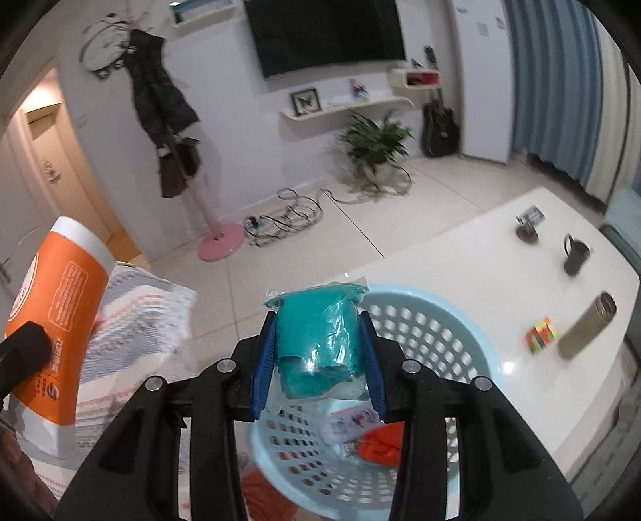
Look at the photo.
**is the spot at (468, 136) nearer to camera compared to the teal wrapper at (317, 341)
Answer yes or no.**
No

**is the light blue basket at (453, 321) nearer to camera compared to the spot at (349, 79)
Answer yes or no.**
Yes

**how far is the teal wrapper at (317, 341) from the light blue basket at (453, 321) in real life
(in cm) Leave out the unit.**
21.8

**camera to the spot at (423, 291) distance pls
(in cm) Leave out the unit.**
27.7

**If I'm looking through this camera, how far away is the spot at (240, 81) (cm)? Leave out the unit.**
118.7

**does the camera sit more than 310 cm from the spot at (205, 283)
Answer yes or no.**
No

